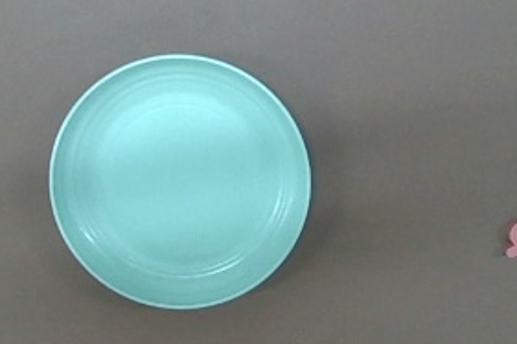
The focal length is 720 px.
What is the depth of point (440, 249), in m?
0.570
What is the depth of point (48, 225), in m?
0.577
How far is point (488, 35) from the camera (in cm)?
53.7
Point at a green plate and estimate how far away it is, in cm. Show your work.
Pixel: (179, 164)
Edge pixels: (50, 182), (310, 182)
Apparent size = 310 - 50 = 260 px
Physical size ~ 19.8 cm
Depth = focal length * physical size / apparent size = 720 * 19.8 / 260 = 54.8 cm
